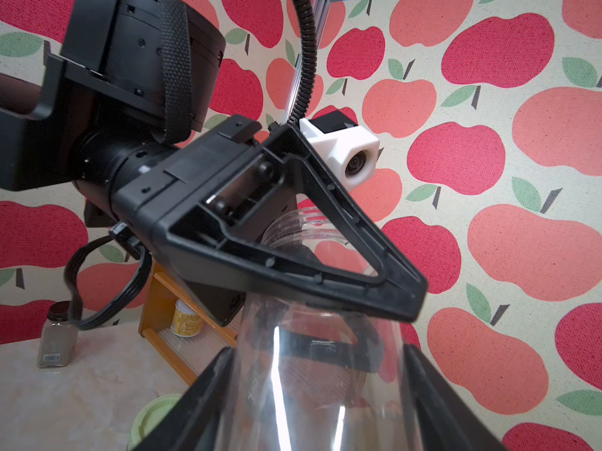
Can you tell how far the spot at pixel column 351, row 234 is from the camera?
[A] 16.6 centimeters [B] 10.1 centimeters
Answer: B
If you stretched a string from the spot at pixel column 417, row 282 straight to the spot at pixel column 597, row 278, how long would it be?
[A] 9.7 centimeters [B] 29.0 centimeters [C] 50.3 centimeters [D] 16.8 centimeters
Answer: C
Are the camera and the spot at pixel column 193, row 421 separated by more than 4.1 centimeters?
[A] No [B] Yes
Answer: B
Give an estimate of the distance between the spot at pixel column 193, row 421 and the spot at pixel column 220, row 419. Measure in centimeters.
Answer: 1.0 centimeters.
Which is nearer in depth, the spot at pixel column 417, row 282 or the spot at pixel column 597, row 278?
[A] the spot at pixel column 597, row 278 [B] the spot at pixel column 417, row 282
Answer: B
